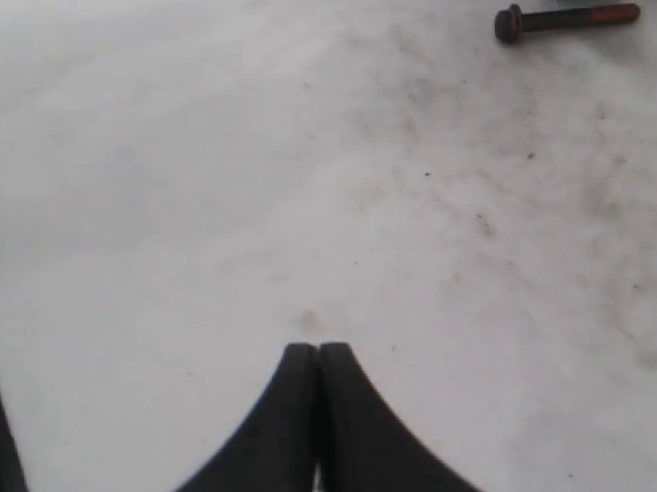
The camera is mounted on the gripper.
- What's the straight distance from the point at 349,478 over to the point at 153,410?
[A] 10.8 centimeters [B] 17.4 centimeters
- B
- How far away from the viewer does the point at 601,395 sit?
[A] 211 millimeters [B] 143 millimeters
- A
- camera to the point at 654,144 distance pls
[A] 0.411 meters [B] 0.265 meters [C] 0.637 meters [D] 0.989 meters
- B
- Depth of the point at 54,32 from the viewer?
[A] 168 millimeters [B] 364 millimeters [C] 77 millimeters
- B
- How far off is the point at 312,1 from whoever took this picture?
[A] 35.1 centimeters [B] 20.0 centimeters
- A
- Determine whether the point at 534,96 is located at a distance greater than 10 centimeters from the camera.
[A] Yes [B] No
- A
